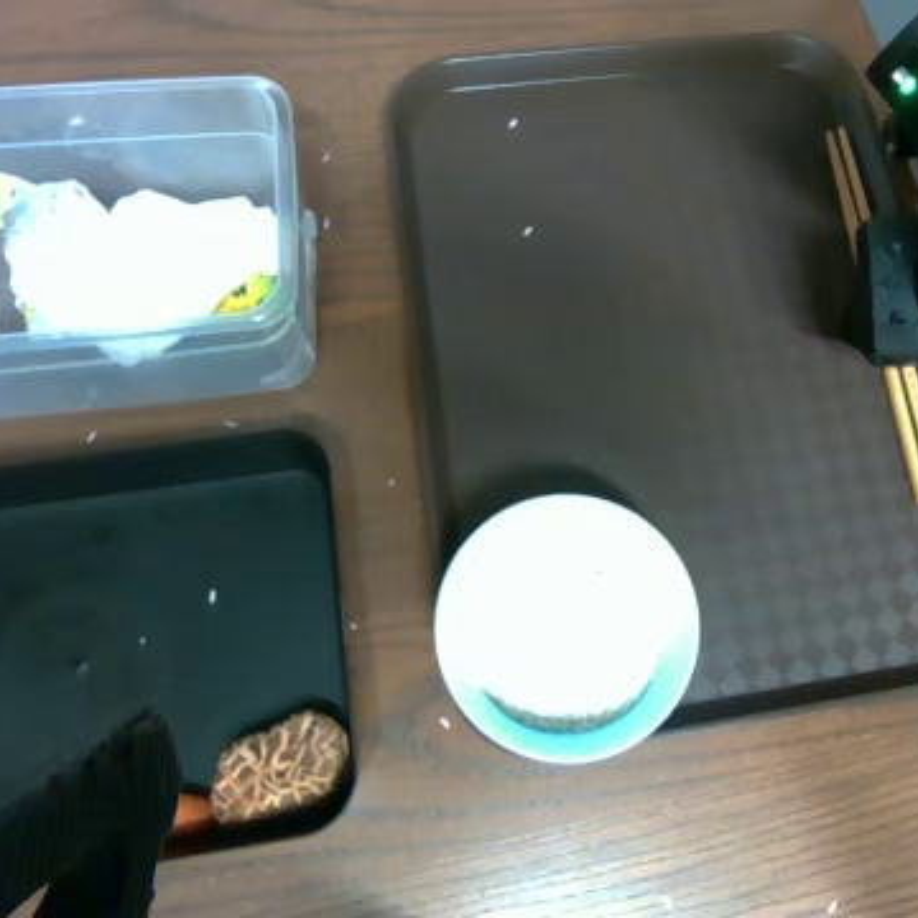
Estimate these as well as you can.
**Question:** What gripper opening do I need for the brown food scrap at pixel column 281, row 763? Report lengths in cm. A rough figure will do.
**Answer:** Somewhere near 4 cm.

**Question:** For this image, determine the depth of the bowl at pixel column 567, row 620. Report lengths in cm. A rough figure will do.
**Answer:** It's 41 cm away.

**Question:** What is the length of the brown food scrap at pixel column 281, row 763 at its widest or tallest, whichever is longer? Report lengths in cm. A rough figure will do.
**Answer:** Best guess, 6 cm.

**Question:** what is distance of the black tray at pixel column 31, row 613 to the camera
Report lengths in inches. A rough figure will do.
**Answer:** The depth is 16 in.

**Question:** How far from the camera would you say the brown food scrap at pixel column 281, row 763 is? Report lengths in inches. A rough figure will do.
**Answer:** About 15 in.

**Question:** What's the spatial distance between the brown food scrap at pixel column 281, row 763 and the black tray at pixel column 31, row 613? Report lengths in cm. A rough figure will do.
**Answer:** 15 cm or so.

